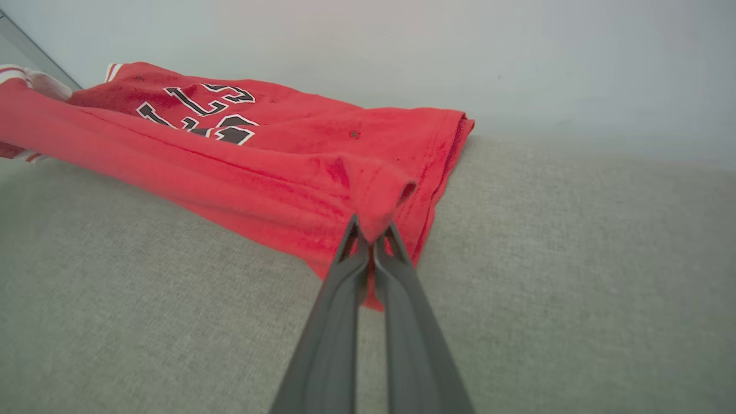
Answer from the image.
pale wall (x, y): x=575, y=57
